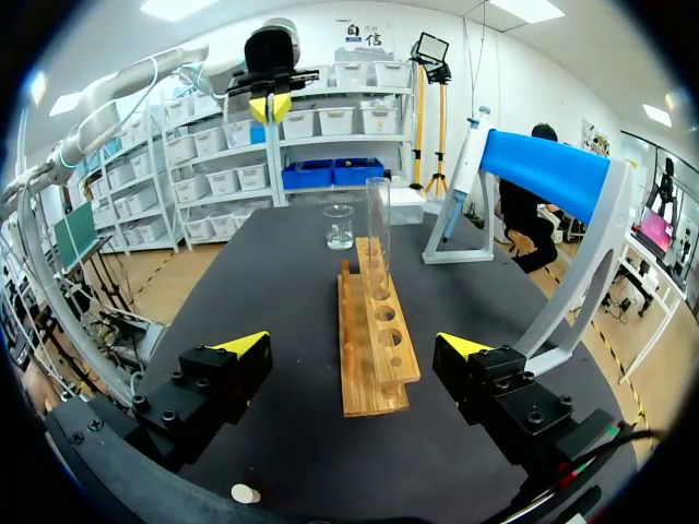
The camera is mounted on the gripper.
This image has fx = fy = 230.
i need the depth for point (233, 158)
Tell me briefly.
Somewhere near 2.05 metres.

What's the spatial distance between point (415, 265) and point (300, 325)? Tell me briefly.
That's roughly 0.25 metres.

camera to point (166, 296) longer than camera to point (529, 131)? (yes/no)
no

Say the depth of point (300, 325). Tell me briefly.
Around 0.32 metres.

